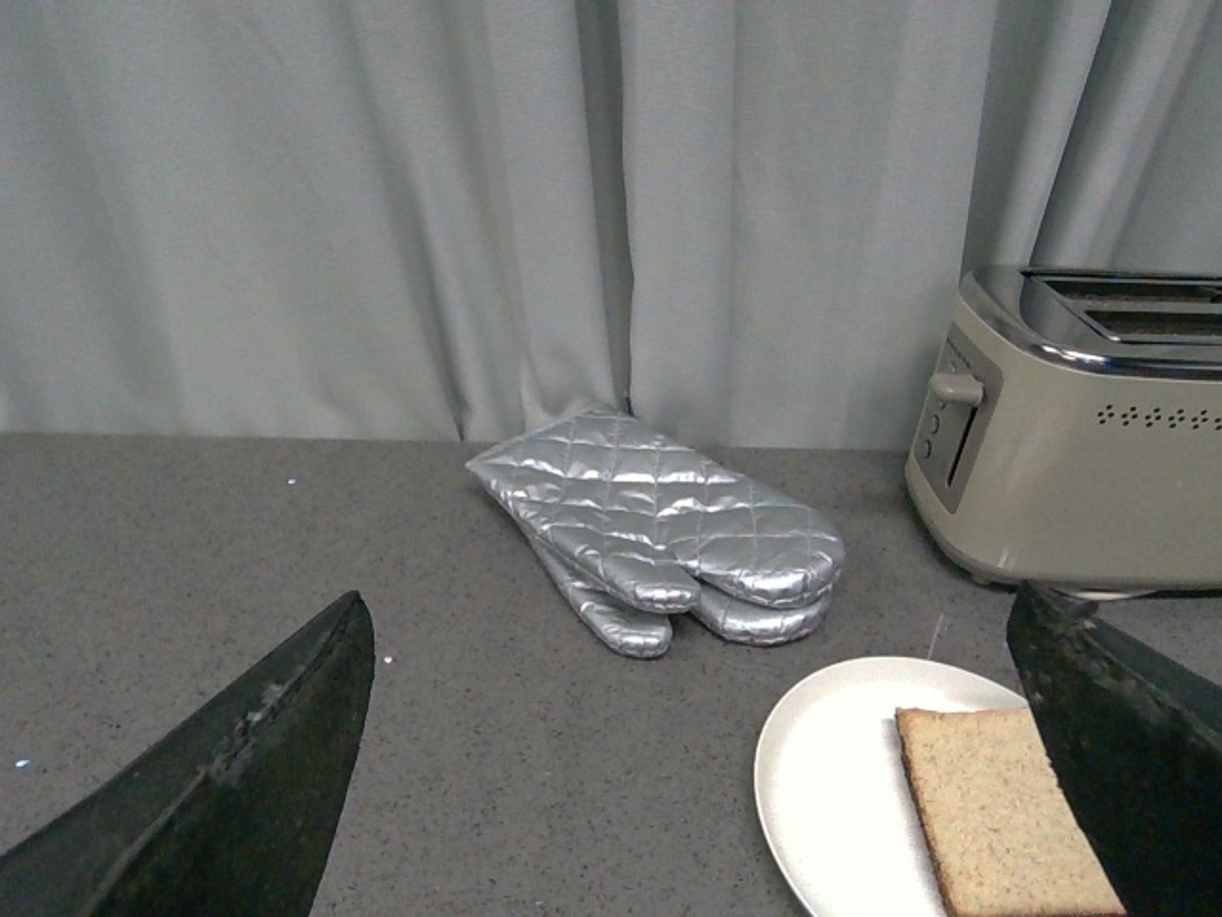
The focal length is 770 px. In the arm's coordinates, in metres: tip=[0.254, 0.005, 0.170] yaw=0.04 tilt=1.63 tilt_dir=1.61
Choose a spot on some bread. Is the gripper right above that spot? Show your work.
Bread: at (1012, 854)
Spot straight below the gripper: below the image
Error right in the image ≈ 0.187 m
Error up in the image ≈ 0.151 m
Image right, in the arm's axes = (cos(yaw), sin(yaw)) = (cos(0.04), sin(0.04)) = (0.999, 0.040)
Image up, in the arm's axes = (-sin(yaw), cos(yaw)) = (-0.040, 0.999)
Move = error right × image right + error up × image up = 0.187 × (0.999, 0.040) + 0.151 × (-0.040, 0.999) = (0.181, 0.158) m
New position = tip + move = (0.254, 0.005) + (0.181, 0.158) = (0.435, 0.163) m
Length of the move = √(0.181² + 0.158²) = 0.240 m
Lined up (within 0.02 m)? 0.240 ≥ 0.02, so no
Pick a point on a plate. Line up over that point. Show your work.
Plate: at (837, 816)
Spot straight below the gripper: below the image
Error right in the image ≈ 0.114 m
Error up in the image ≈ 0.183 m
Image right, in the arm's axes = (cos(yaw), sin(yaw)) = (cos(0.04), sin(0.04)) = (0.999, 0.040)
Image up, in the arm's axes = (-sin(yaw), cos(yaw)) = (-0.040, 0.999)
Move = error right × image right + error up × image up = 0.114 × (0.999, 0.040) + 0.183 × (-0.040, 0.999) = (0.107, 0.187) m
New position = tip + move = (0.254, 0.005) + (0.107, 0.187) = (0.361, 0.192) m
Length of the move = √(0.107² + 0.187²) = 0.215 m
Lined up before the move (within 0.02 m)? 0.215 ≥ 0.02, so no
